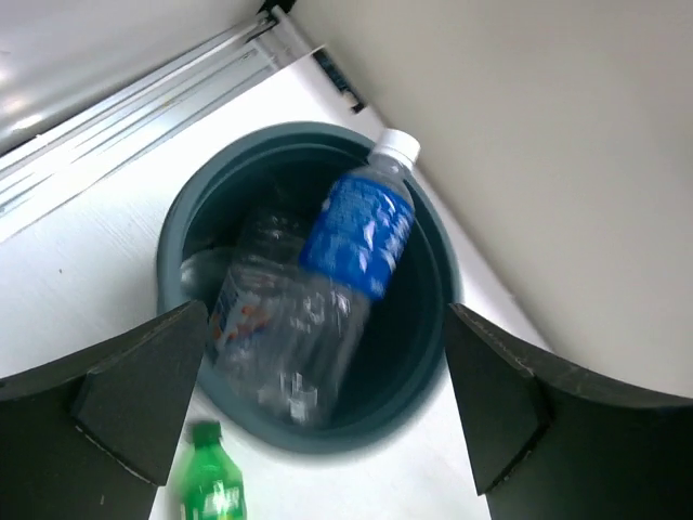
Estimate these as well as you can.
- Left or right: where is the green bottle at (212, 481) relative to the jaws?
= left
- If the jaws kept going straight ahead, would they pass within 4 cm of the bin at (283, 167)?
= no
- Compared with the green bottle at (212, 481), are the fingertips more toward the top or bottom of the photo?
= top
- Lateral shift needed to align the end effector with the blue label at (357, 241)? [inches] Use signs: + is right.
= 0.7
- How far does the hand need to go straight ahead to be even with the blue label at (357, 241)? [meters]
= 0.109
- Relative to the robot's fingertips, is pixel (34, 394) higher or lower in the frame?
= lower
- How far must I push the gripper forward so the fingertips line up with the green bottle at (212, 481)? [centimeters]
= 1.3
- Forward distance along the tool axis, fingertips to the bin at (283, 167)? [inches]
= 7.3
